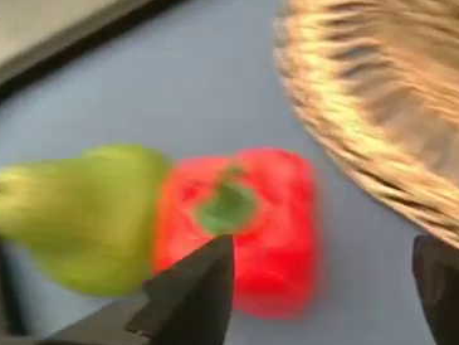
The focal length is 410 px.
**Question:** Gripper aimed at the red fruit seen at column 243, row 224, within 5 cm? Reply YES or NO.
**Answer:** YES.

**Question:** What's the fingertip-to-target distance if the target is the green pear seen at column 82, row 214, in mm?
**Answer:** Roughly 123 mm.

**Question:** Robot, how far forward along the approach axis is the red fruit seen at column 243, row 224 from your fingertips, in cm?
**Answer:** Roughly 4 cm.

